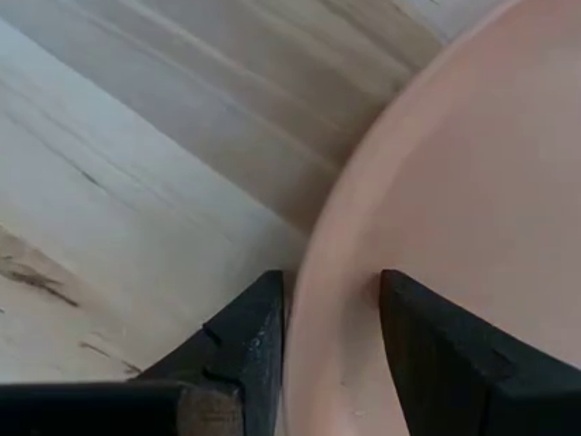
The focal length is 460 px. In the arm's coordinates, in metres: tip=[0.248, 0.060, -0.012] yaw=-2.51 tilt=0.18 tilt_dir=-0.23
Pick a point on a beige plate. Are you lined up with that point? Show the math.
Beige plate: pixel (539, 188)
Where the gripper would land: (343, 285)
Error right in the image: about 0.044 m
Error up in the image: about 0.023 m
Image right, in the arm's axes = (cos(yaw), sin(yaw)) = (cos(-2.51), sin(-2.51)) = (-0.807, -0.590)
Image up, in the arm's axes = (-sin(yaw), cos(yaw)) = (0.590, -0.807)
Move = error right * image right + error up * image up = 0.044 * (-0.807, -0.590) + 0.023 * (0.590, -0.807) = (-0.022, -0.045) m
Target = tip + move = (0.248, 0.060) + (-0.022, -0.045) = (0.226, 0.015) m
Length of the move = sqrt((-0.022)^2 + (-0.045)^2) = 0.050 m
Lined up (within 0.02 m)? 0.050 >= 0.02, so no
